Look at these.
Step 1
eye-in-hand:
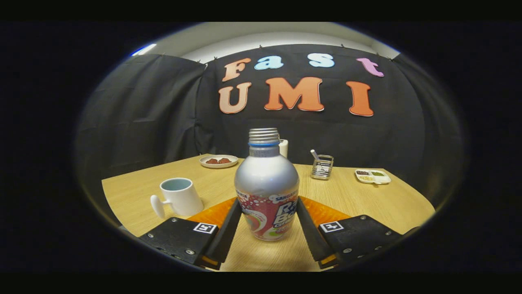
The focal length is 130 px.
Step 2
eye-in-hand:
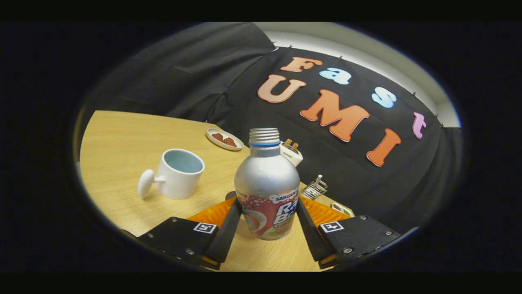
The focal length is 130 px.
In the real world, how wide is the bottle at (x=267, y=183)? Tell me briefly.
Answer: 5.9 centimetres
